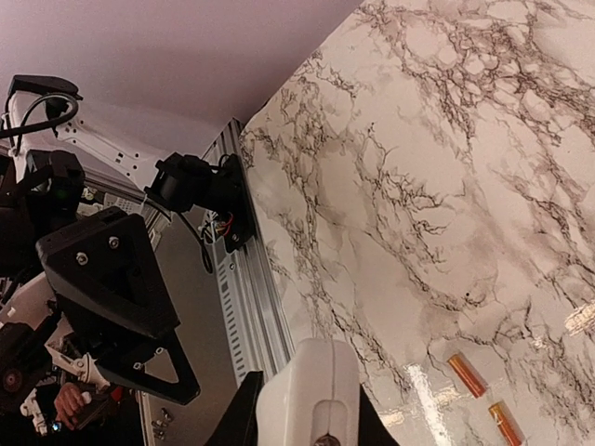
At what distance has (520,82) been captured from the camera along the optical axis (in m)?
0.24

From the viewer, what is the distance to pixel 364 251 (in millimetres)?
337

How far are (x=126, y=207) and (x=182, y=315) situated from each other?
0.53 metres

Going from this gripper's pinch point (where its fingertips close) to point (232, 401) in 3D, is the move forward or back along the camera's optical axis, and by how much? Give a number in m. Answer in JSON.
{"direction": "back", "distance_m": 0.020}

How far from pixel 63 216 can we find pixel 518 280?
38.4 cm

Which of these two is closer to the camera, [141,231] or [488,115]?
[141,231]

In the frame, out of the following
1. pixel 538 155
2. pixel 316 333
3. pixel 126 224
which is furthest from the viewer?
pixel 316 333

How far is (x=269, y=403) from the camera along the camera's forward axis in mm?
60

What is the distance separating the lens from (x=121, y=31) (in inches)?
18.09

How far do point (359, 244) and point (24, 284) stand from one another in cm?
31.6

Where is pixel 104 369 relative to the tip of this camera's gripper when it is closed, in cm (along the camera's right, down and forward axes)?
(-12.3, 4.5, 7.5)

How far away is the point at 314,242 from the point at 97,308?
0.29 m

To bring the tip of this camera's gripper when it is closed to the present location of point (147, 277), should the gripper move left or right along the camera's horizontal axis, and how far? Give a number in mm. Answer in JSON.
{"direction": "left", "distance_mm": 75}

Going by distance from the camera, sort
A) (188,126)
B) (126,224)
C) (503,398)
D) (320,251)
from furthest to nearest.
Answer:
(188,126) → (320,251) → (503,398) → (126,224)

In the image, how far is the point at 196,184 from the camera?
47.3 cm

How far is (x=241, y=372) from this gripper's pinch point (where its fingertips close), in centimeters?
37.2

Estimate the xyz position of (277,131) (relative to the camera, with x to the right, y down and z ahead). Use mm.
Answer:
(-21, -152, 532)

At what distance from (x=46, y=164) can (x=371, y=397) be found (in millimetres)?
382

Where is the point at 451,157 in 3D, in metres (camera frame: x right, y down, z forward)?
(0.161, -0.063, 0.289)

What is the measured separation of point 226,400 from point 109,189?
0.56 meters

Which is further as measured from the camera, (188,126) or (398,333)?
(188,126)

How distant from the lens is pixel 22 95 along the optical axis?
1.031 ft

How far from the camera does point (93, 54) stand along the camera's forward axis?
474mm

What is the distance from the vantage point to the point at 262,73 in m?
0.61

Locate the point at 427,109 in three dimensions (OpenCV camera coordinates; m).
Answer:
(0.154, -0.125, 0.324)

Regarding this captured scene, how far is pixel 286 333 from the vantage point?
1.256 ft

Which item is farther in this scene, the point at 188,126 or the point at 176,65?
the point at 188,126
